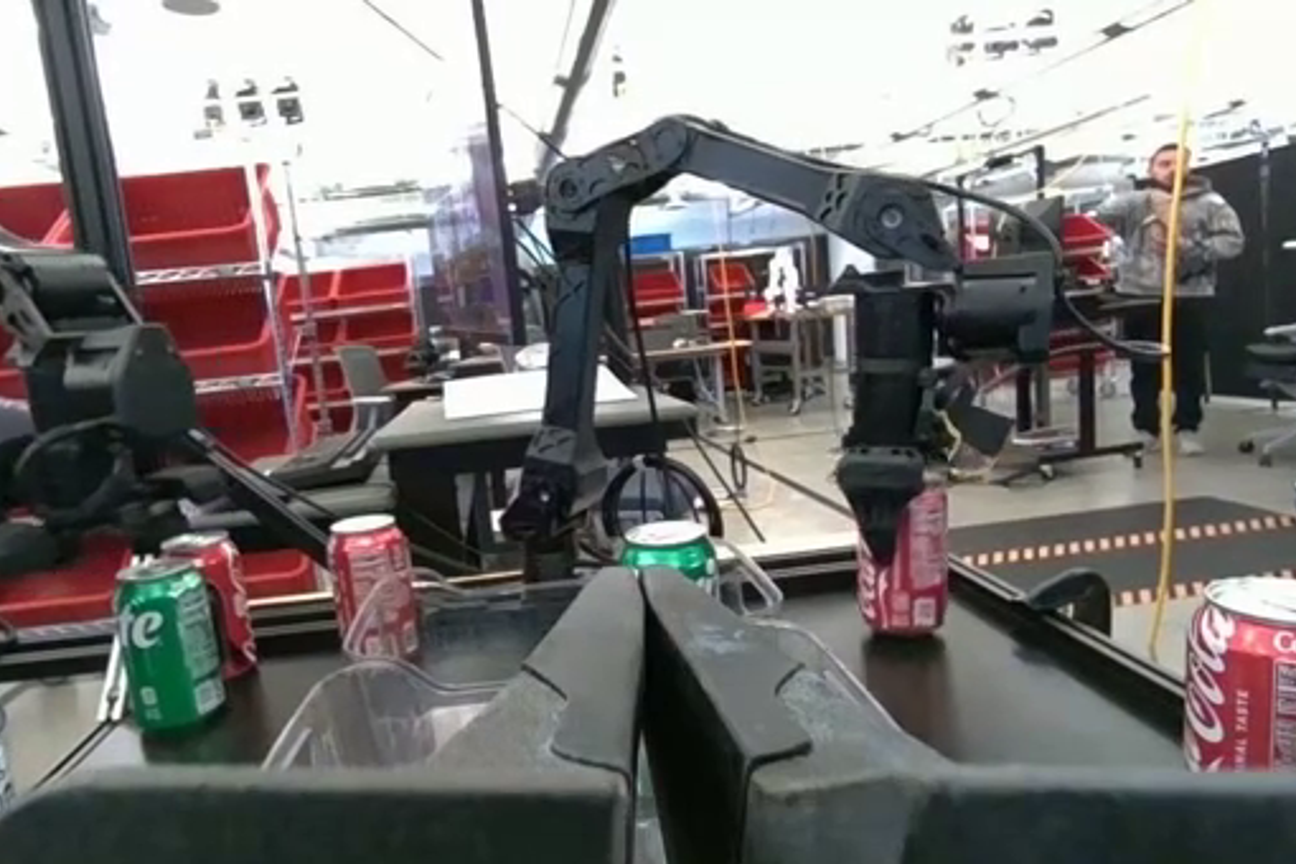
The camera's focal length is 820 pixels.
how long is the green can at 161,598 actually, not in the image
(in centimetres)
around 13.2 cm

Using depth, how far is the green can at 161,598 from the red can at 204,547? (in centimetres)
around 8.0 cm

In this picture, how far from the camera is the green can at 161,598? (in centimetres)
around 61.8 cm

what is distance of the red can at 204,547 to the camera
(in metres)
around 0.692 m

